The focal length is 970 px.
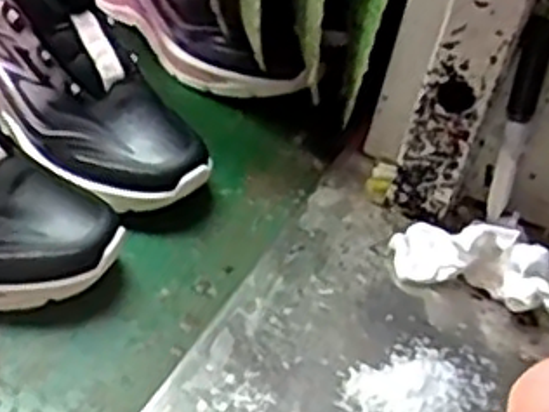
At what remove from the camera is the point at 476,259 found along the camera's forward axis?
0.568m

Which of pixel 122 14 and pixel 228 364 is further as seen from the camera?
pixel 122 14

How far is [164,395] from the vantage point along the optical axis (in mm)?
484

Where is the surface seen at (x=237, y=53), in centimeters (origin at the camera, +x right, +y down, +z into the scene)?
(-2.7, -10.9, 69.3)

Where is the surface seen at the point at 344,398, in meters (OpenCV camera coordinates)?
(0.037, 0.101, 0.507)

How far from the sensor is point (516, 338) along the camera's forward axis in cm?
56.3

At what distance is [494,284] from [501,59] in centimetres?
13.1

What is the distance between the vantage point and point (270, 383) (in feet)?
1.661

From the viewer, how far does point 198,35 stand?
0.712m

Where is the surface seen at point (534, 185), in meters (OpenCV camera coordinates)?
(0.161, -0.013, 0.611)

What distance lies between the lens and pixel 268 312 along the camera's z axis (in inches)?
21.42

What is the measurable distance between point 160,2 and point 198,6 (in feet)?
0.123

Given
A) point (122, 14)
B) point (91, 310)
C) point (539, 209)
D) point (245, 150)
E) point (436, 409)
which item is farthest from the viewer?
point (122, 14)

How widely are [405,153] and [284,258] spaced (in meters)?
0.099

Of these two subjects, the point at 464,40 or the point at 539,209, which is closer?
the point at 464,40

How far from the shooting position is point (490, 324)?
1.866ft

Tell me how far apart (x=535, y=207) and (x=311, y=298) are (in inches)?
6.50

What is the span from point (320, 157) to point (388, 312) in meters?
0.159

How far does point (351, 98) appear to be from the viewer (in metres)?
0.644

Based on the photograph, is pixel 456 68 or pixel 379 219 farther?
pixel 379 219

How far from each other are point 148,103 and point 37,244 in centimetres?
13.4

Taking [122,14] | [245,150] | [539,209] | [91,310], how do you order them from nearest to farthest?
[91,310]
[539,209]
[245,150]
[122,14]

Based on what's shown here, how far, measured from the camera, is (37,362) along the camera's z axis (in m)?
0.527
